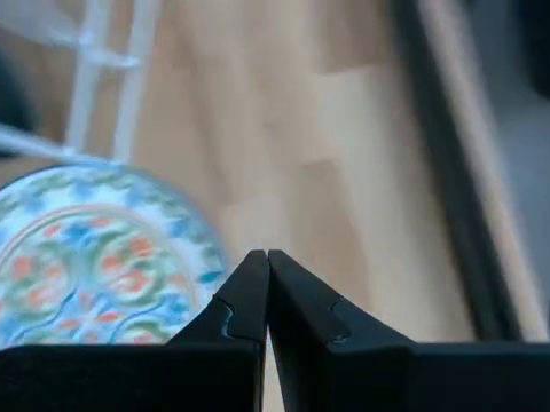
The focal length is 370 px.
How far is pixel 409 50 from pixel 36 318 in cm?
30.2

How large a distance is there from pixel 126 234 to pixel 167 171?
5.0 centimetres

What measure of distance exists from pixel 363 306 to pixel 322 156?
0.323 feet

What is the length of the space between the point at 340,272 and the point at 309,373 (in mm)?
179

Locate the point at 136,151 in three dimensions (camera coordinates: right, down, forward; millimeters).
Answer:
(-94, -37, 246)

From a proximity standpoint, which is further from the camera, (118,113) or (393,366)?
(118,113)

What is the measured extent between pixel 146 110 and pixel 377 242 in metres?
0.176

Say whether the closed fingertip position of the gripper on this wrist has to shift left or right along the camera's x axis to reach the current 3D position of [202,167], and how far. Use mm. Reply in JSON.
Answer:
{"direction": "left", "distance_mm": 50}

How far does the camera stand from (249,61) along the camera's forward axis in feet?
0.816

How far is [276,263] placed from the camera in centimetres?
9.5

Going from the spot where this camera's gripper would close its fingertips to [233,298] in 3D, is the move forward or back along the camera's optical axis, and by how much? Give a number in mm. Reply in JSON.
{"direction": "back", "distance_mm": 36}

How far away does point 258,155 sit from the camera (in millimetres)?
246

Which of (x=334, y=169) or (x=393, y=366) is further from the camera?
(x=334, y=169)

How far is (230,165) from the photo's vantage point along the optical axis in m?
0.245

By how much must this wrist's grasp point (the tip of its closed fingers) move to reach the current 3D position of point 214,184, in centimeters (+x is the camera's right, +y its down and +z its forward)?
(-4.1, -3.2, 13.5)

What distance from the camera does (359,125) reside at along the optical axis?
245 millimetres

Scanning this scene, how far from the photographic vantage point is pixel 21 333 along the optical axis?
0.781 ft

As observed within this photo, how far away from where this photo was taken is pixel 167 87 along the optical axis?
9.80 inches

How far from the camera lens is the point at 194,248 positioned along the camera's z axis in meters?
0.242

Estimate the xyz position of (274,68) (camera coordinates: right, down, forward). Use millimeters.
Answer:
(-1, -92, 248)

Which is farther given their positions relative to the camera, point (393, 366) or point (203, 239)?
point (203, 239)

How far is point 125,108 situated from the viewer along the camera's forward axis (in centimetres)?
24.8

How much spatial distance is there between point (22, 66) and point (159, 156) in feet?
0.406

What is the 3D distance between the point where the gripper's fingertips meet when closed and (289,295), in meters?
0.033

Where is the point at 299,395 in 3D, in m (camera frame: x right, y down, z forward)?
(0.005, 0.037, 0.073)
